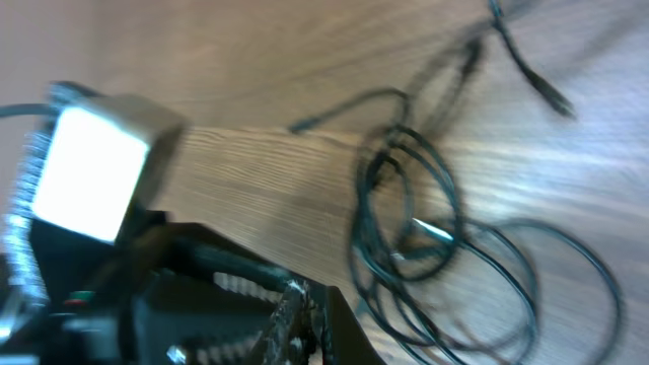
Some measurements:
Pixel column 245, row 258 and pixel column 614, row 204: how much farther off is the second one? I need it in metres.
0.042 metres
